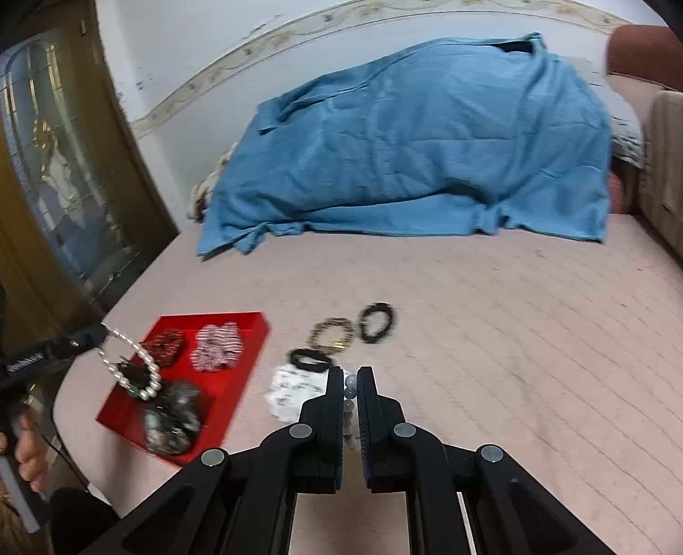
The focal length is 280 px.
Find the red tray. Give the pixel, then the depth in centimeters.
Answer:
(253, 347), 34.8 centimeters

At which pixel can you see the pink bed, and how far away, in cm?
[511, 351], 26.3 cm

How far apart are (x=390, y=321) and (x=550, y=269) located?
0.844 ft

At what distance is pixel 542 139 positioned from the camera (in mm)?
381

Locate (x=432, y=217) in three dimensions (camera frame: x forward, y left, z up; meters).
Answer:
(0.510, -0.171, 0.116)

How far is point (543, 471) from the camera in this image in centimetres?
15.1

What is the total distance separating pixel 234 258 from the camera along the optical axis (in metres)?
0.62

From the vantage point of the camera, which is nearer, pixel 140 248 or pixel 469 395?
pixel 469 395

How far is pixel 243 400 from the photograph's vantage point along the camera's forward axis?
304 mm

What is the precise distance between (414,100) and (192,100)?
924 mm

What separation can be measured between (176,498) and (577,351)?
1.175 feet

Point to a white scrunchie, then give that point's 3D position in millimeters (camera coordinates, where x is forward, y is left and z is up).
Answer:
(288, 390), at (258, 52, -110)

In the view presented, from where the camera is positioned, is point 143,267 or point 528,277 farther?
point 143,267

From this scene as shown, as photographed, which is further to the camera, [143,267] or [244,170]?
[143,267]

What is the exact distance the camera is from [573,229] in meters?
0.38

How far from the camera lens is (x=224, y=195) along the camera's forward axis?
2.278 feet

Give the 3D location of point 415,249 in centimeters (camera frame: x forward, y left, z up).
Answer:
(46.3, -12.4, 4.7)

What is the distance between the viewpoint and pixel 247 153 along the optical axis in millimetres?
751

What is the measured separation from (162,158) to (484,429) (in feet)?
4.92

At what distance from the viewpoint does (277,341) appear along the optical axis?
0.38m

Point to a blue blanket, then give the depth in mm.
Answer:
(419, 144), 466 mm
